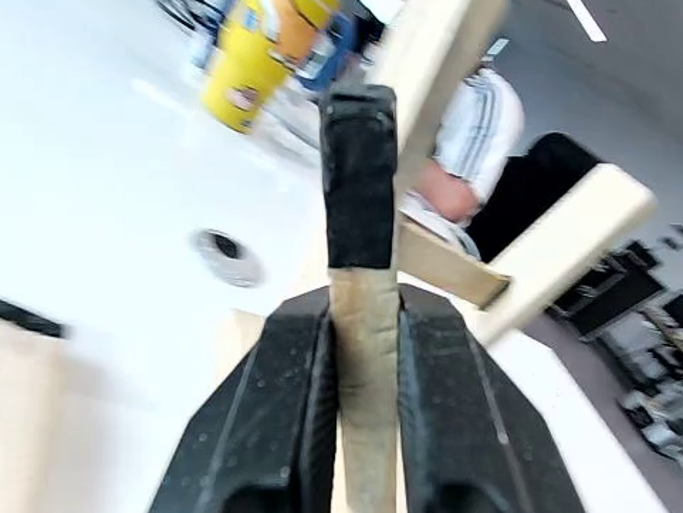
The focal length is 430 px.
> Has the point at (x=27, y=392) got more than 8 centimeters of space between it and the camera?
Yes.
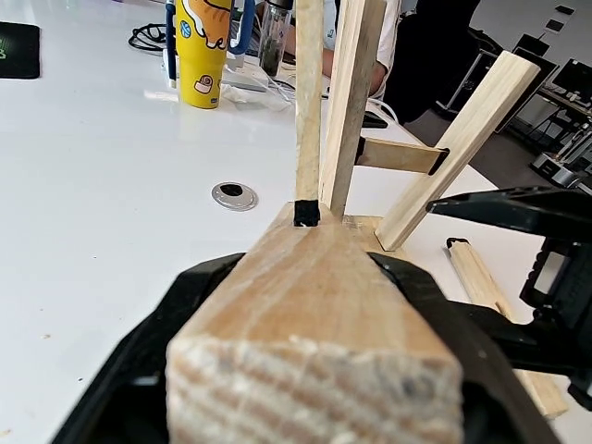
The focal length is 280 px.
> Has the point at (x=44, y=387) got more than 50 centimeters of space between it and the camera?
No.
